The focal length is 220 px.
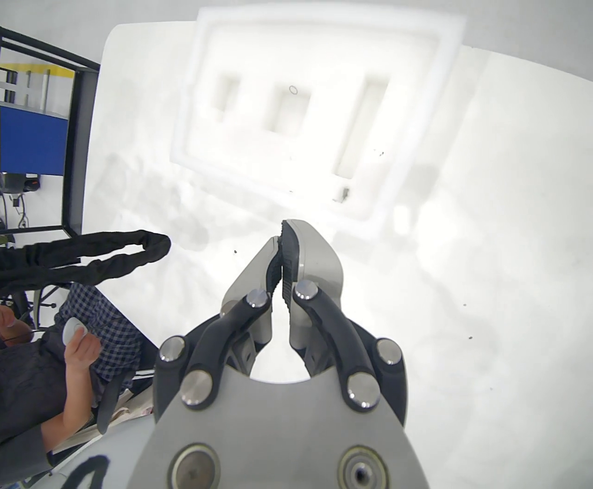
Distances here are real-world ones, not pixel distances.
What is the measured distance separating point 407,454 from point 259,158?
0.865ft

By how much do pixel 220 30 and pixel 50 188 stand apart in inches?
112.93

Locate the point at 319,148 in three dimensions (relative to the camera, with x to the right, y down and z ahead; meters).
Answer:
(0.033, -0.091, 0.230)

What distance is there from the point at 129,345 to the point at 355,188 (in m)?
0.826

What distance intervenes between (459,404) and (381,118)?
0.319m

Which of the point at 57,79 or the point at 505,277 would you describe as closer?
the point at 505,277

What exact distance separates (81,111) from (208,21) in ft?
3.473

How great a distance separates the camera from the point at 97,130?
1.511 ft

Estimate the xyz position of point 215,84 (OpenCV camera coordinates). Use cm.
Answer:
(-9.3, -19.3, 27.3)

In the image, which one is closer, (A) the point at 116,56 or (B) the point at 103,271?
(B) the point at 103,271

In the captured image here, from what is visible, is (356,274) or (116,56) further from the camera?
(116,56)

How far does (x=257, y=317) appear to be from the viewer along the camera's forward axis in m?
0.078

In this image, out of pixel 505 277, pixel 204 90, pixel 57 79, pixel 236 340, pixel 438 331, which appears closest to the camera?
pixel 236 340

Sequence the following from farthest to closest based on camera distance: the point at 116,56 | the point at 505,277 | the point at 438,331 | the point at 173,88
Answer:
the point at 116,56 → the point at 173,88 → the point at 438,331 → the point at 505,277

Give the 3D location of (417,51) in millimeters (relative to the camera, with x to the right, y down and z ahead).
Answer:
(112, -159, 176)

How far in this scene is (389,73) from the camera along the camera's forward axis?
19.1 cm

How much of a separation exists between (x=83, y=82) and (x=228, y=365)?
136.6 centimetres

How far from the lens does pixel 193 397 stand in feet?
0.177

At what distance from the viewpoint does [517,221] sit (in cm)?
18.9

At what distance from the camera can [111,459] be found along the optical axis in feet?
1.064

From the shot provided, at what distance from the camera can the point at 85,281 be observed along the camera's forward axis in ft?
0.726

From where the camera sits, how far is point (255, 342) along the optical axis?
8.5 cm

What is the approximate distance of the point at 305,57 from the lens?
21.9cm
